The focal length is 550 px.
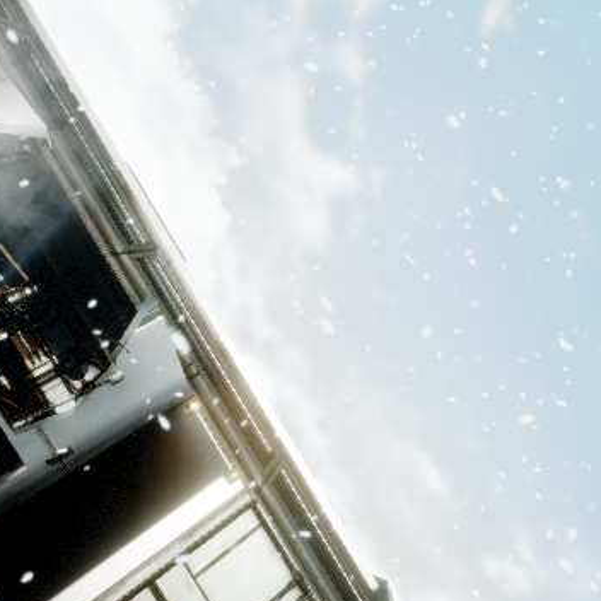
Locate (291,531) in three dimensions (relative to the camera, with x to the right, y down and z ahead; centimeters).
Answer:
(-14, 315, 725)

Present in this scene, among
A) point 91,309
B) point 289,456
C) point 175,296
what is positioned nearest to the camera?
point 175,296

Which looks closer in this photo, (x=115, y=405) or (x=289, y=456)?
(x=115, y=405)

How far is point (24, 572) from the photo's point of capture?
5655 mm

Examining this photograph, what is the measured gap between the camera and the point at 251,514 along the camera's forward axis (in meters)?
6.56

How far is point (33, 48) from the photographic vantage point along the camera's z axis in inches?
316

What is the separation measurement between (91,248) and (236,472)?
24.0ft

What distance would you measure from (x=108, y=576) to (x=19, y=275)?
9.73 metres

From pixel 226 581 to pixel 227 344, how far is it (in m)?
4.67

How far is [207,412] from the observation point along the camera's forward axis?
7.03 meters

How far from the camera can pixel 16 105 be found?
614cm

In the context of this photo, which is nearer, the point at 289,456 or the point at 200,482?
the point at 200,482

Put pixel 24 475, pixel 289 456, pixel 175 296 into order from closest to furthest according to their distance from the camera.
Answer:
pixel 24 475 < pixel 175 296 < pixel 289 456

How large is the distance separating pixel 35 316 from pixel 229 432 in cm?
892

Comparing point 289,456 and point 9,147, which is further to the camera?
point 289,456

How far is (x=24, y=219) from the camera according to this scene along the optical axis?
13.2 meters

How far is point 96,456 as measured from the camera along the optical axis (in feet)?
20.0

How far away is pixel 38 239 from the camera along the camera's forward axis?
13.2m

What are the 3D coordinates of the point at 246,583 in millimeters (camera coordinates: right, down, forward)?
(-650, 3374, 6349)

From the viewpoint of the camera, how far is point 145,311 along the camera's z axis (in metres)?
5.84

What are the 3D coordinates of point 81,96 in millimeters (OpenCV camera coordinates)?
(-4037, -3708, 10218)

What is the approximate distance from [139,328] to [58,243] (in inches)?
331

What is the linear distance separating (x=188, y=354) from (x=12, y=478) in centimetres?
256
